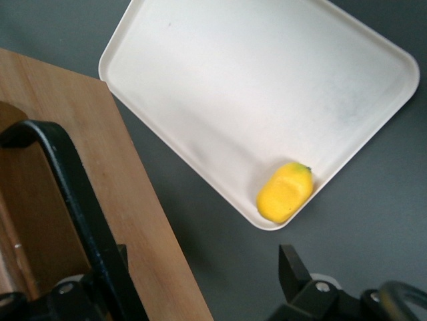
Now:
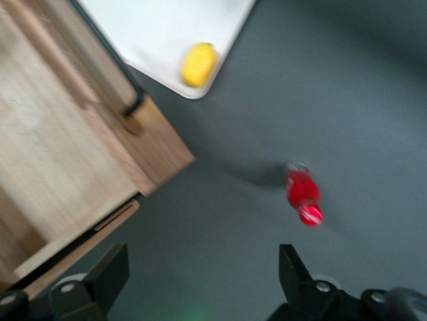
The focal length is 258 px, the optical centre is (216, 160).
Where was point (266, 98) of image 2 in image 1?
[379, 257]
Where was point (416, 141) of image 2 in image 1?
out of view
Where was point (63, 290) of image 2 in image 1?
on the gripper
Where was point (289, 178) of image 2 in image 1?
out of view
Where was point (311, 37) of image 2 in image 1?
out of view
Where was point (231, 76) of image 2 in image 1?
[329, 212]
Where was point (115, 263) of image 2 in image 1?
on the gripper
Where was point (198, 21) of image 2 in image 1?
[294, 127]
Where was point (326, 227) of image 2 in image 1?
out of view
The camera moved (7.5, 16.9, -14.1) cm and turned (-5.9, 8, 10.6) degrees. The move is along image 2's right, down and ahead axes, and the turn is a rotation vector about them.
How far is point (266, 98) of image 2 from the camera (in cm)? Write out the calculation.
In image 1: (379, 257)
Lens distortion: small
Without the rotation = (379, 257) rotated by (5.9, -8, -10.6) degrees = (340, 197)
Disparity in y = 197 - 98 = 99 px
Pixels from centre = 197 - 160 = 37 px
Depth = (focal length * move down - pixels from centre * move ahead) / disparity = (258 * 16.9 - 37 * (-14.1)) / 99 = (4360.2 - (-521.7)) / 99 = 4881.9 / 99 = 49.3 cm
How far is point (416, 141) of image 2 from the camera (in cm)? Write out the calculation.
In image 1: out of view, so can't triangulate
Estimated depth ~ 46.2 cm
